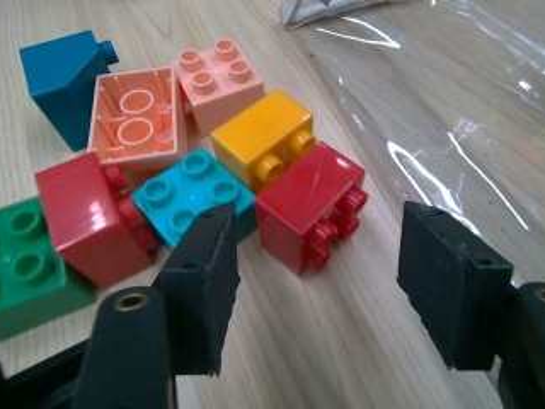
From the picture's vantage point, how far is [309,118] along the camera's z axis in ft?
0.42

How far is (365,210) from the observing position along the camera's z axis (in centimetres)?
14.4

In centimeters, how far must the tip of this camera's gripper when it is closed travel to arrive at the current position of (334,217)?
1.0

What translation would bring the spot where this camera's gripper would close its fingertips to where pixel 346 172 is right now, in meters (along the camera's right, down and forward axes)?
(0.009, -0.016, 0.002)

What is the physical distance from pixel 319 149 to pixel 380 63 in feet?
0.32

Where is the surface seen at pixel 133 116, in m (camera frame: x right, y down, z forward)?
(-0.053, -0.034, 0.145)

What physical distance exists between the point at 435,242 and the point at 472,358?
0.077 feet

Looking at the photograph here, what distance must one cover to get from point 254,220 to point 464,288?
0.261ft

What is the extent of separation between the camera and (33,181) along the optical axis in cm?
15.8

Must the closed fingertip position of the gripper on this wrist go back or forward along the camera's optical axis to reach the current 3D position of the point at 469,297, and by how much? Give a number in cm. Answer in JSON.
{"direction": "back", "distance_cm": 4.5}

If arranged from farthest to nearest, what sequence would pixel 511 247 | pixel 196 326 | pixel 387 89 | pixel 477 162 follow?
1. pixel 387 89
2. pixel 477 162
3. pixel 511 247
4. pixel 196 326

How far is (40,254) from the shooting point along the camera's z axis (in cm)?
11.4

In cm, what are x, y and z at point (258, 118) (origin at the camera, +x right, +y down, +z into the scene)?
(-0.5, -2.9, 12.7)

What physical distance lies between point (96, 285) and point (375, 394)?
100 millimetres

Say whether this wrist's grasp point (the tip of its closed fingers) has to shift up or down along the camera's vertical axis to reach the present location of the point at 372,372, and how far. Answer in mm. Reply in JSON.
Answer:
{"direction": "down", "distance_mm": 46}

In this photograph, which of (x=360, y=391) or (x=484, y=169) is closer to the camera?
(x=360, y=391)

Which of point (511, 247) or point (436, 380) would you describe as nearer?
point (436, 380)

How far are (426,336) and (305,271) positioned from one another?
4.5cm

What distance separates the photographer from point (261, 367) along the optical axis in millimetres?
116

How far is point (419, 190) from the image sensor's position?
0.15 meters

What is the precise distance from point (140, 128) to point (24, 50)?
5.9cm

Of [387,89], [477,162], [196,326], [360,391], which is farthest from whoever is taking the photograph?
[387,89]

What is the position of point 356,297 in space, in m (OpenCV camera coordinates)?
(0.029, 0.032, 0.126)

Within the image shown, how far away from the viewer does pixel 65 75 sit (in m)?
0.14

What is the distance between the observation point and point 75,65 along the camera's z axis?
0.480 ft

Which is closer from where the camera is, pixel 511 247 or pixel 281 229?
pixel 281 229

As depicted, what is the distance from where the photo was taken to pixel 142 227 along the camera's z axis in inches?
4.93
